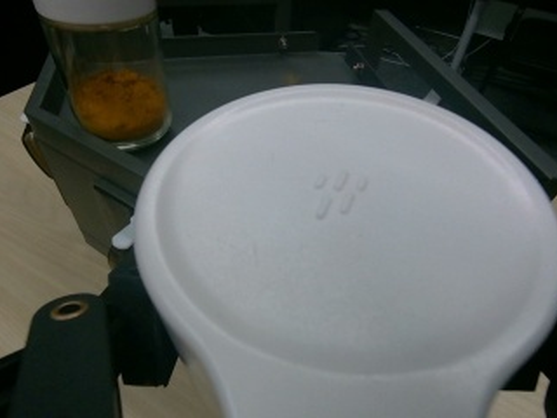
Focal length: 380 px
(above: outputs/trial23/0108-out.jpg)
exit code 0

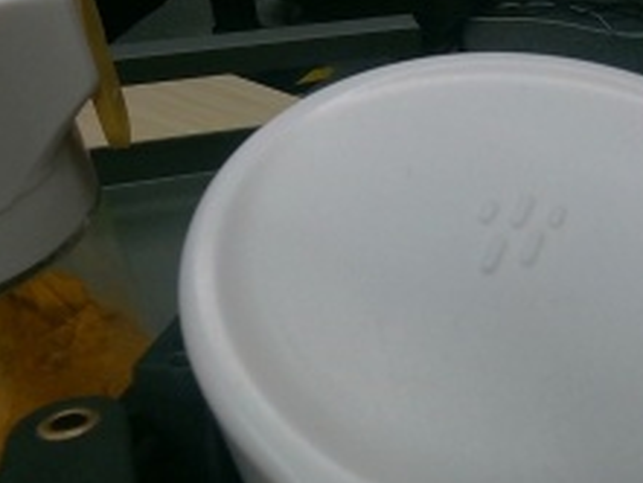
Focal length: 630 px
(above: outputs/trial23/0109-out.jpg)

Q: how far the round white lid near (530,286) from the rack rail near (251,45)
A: Best guess: 20.6 centimeters.
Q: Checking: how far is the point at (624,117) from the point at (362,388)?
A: I'd say 5.4 centimeters.
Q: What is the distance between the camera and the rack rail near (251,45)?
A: It's about 25.4 centimeters away.
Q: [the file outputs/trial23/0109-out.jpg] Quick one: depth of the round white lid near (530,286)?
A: About 7.2 centimeters from the camera.
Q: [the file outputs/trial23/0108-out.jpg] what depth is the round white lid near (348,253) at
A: Somewhere near 7.1 centimeters.
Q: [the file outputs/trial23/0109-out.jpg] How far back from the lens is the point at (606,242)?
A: It's roughly 7.4 centimeters from the lens.
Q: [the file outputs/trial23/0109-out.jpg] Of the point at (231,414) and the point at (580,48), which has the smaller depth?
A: The point at (231,414) is in front.
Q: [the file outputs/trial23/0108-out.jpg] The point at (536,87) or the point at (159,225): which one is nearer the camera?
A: The point at (159,225) is nearer.
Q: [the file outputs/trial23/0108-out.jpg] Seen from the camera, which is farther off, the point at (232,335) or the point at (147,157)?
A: Looks like the point at (147,157).
